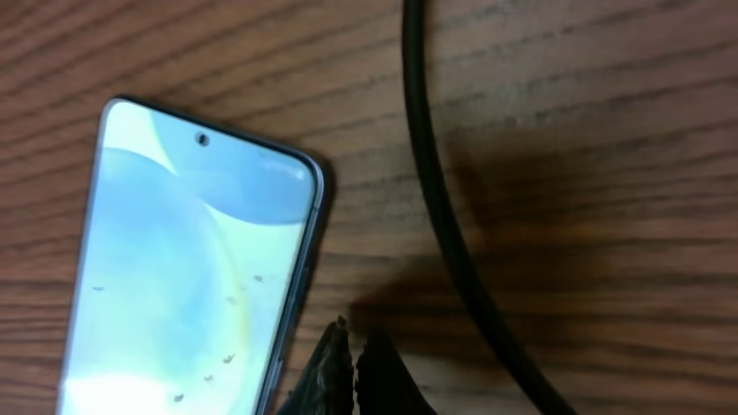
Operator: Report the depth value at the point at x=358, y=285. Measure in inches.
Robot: 4.1 inches.
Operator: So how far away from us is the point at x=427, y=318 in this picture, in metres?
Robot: 0.101 metres.
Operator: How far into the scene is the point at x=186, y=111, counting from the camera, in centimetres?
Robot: 11.4 centimetres.
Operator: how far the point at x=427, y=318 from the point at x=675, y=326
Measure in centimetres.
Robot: 5.7 centimetres.
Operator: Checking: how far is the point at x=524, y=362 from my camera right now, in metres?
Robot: 0.093 metres.
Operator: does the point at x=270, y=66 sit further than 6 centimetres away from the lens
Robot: Yep.
